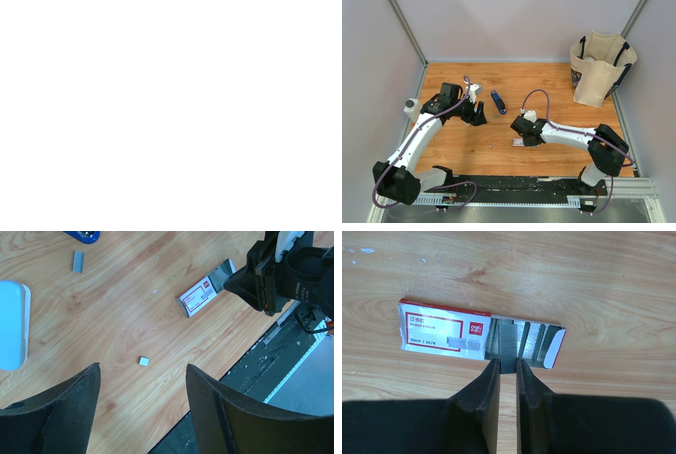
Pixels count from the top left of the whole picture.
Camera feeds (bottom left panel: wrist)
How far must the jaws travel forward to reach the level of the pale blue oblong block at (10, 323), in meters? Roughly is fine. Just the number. 0.08
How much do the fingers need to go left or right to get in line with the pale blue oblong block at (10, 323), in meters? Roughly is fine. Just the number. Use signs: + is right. -0.15
